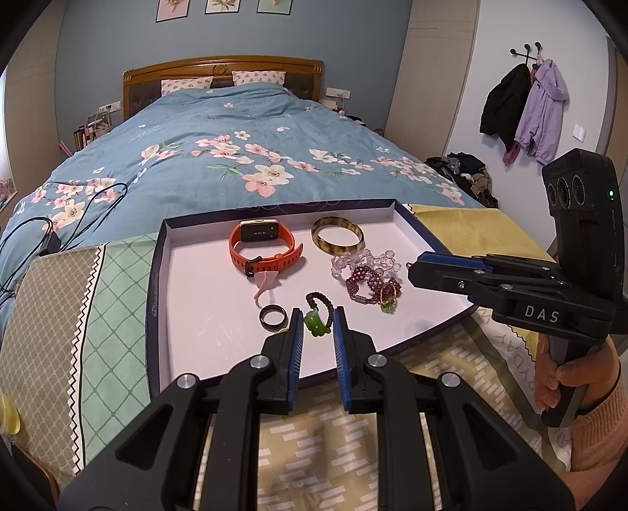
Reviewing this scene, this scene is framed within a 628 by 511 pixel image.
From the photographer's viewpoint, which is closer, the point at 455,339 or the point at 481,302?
the point at 481,302

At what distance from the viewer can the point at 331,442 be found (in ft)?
0.40

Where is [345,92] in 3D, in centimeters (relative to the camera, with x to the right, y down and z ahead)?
(28.6, -159.5, 200.3)

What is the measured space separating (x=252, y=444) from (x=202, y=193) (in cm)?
44.9

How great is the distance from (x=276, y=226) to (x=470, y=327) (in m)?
0.23

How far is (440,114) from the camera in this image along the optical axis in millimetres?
1649

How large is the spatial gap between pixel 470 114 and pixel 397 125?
942 millimetres

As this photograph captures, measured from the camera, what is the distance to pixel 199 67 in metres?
1.37

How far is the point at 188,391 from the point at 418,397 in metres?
0.07

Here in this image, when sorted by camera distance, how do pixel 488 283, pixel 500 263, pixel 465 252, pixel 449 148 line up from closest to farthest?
pixel 488 283 < pixel 500 263 < pixel 465 252 < pixel 449 148

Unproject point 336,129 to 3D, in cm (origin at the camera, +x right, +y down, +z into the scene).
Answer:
(10.1, -61.8, 110.0)

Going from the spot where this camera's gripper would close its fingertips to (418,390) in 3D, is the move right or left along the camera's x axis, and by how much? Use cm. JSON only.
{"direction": "right", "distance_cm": 3.5}

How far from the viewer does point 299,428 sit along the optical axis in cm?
12.8

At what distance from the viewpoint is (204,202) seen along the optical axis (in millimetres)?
406

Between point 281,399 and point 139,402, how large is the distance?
0.14 metres

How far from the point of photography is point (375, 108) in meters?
2.22

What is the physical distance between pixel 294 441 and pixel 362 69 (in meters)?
2.66

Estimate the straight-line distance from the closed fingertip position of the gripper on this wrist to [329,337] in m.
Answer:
0.06

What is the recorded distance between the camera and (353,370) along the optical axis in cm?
7.6

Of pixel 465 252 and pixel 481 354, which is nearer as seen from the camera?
pixel 481 354

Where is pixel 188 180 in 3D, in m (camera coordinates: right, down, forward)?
(-0.264, -0.150, 0.431)

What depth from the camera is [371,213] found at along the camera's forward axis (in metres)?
0.32

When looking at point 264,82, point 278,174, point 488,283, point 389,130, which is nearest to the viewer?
point 488,283

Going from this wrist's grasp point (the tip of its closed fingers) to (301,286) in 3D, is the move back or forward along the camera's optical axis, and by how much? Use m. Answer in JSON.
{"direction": "forward", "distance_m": 0.089}

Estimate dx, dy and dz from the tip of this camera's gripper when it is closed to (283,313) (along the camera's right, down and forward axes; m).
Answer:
(-0.027, 0.014, 0.062)

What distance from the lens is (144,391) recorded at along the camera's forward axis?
118mm

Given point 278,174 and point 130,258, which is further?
point 278,174
